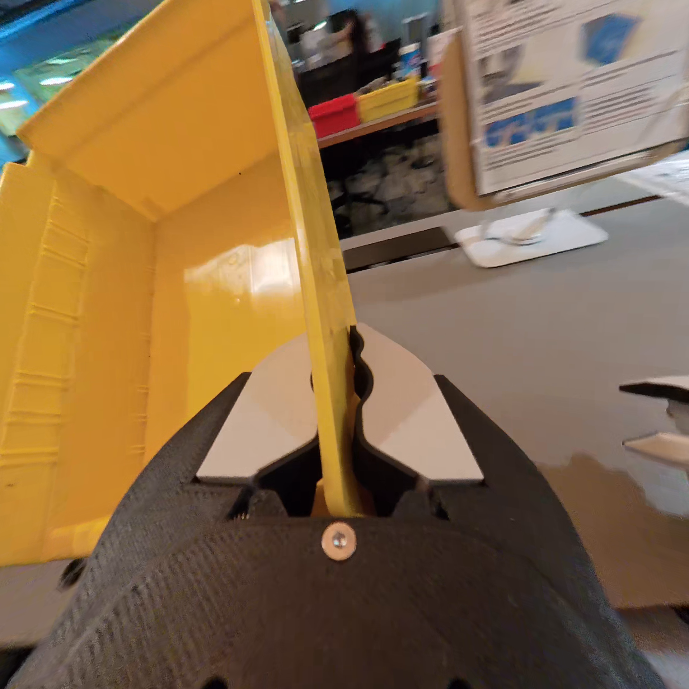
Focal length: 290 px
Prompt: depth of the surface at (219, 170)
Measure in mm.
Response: Somewhere near 255 millimeters.

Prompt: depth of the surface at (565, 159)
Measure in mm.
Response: Somewhere near 427 millimeters.

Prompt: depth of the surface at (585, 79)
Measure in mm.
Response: Somewhere near 396 millimeters.

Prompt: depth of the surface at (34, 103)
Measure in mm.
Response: Somewhere near 4656 millimeters.

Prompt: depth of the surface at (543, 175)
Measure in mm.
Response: Somewhere near 435 millimeters.

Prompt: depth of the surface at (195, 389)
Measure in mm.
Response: Somewhere near 214 millimeters.

